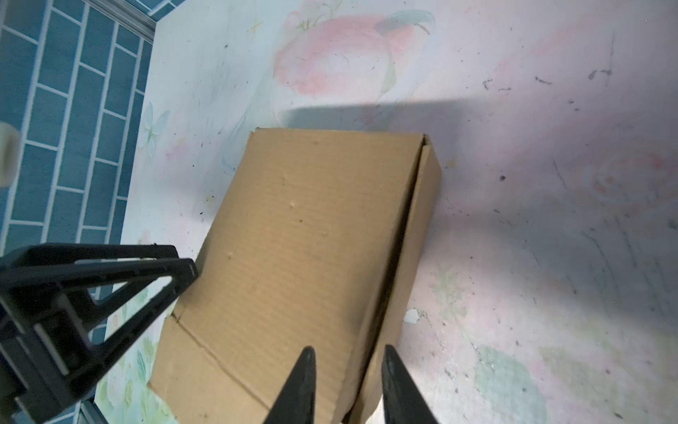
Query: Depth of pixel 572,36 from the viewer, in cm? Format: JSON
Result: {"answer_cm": 14.5}
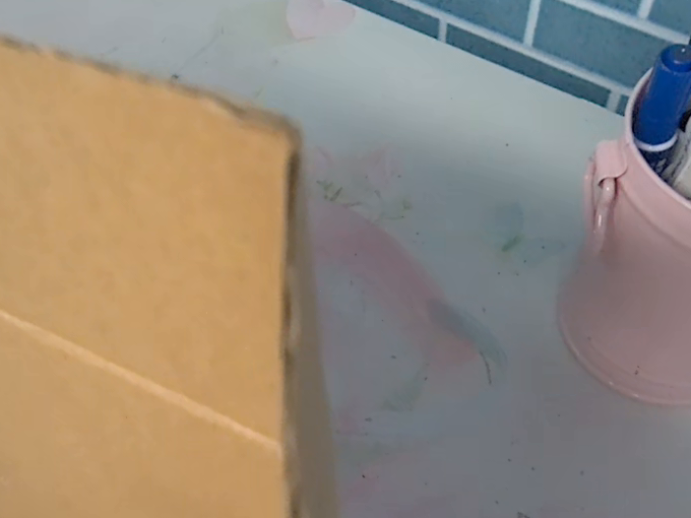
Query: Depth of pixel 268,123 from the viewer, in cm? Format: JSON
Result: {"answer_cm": 6.7}
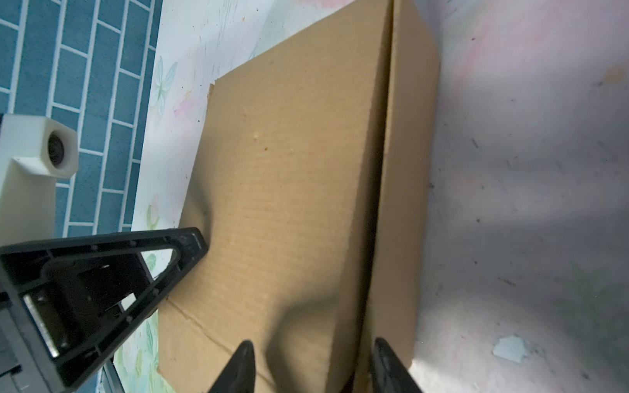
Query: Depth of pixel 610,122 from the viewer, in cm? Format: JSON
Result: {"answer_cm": 10.1}
